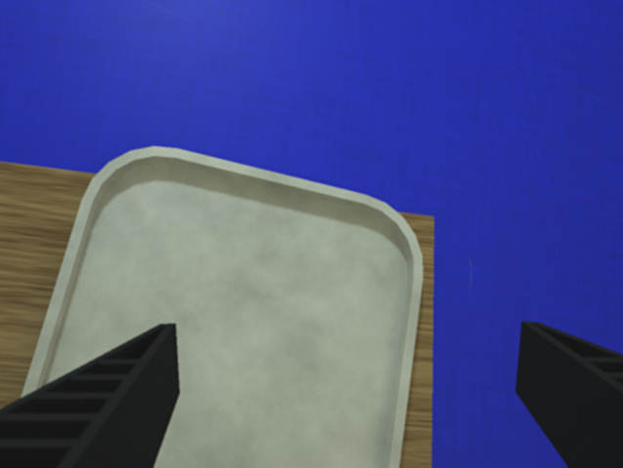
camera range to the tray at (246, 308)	393 millimetres
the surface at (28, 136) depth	393 millimetres
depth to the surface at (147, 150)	391 millimetres
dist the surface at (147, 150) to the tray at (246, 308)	138 millimetres
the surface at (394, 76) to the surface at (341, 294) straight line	201 millimetres
